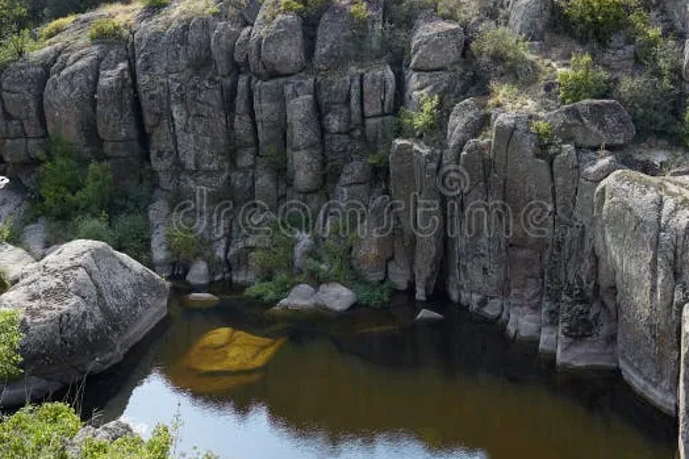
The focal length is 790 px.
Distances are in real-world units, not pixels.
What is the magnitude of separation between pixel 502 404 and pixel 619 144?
900cm

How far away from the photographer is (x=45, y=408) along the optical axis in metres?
15.3

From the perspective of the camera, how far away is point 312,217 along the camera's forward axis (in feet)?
105

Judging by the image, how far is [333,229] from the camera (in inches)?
1213

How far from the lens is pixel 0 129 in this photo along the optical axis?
35382 millimetres

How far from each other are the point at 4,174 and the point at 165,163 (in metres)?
7.46

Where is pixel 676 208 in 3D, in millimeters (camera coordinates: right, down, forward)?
(8620, -546, 20359)

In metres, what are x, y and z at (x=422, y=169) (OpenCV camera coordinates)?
(2.78, -2.15, 28.07)

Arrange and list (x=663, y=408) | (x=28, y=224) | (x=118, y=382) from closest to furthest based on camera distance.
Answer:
(x=663, y=408) → (x=118, y=382) → (x=28, y=224)

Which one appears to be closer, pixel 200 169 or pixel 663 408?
pixel 663 408

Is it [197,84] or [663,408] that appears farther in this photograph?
[197,84]

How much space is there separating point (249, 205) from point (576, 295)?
574 inches

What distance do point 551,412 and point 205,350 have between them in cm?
1168

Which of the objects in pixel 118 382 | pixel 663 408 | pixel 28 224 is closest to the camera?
pixel 663 408

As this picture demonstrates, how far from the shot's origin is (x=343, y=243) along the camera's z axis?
99.8 feet

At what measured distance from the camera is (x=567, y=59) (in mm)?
28765

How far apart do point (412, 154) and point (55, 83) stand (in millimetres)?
16594

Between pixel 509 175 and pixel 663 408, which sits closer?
pixel 663 408

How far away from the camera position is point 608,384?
2316 centimetres

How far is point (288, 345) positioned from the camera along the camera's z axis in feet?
89.6

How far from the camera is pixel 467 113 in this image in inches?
1084

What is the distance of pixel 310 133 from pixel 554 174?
1062cm

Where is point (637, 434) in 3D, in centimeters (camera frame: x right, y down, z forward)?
(778, 545, 2110)
